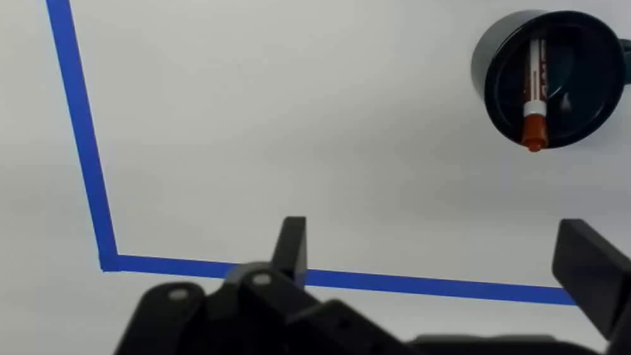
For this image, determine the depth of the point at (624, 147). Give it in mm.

roughly 440 mm

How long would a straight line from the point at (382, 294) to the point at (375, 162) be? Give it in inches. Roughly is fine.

roughly 7 in

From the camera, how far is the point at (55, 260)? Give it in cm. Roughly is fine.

roughly 60 cm

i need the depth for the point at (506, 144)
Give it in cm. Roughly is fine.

roughly 46 cm

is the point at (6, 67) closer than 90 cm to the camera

yes

